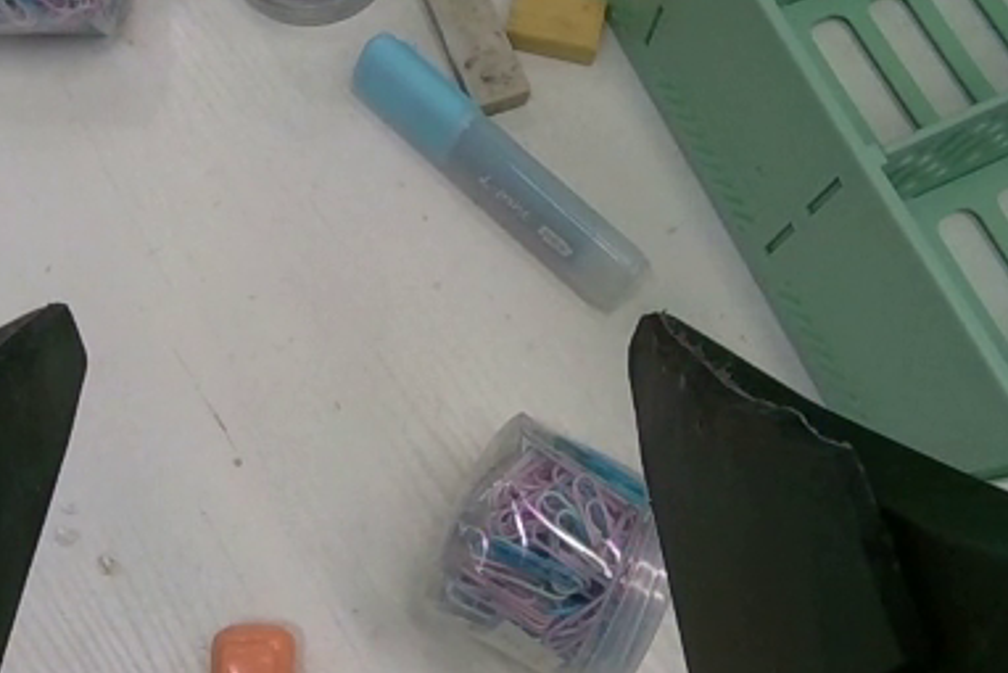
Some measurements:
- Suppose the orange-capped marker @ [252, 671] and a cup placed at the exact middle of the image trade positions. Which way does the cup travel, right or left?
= left
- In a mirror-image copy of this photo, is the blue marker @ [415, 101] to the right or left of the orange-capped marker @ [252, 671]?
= left
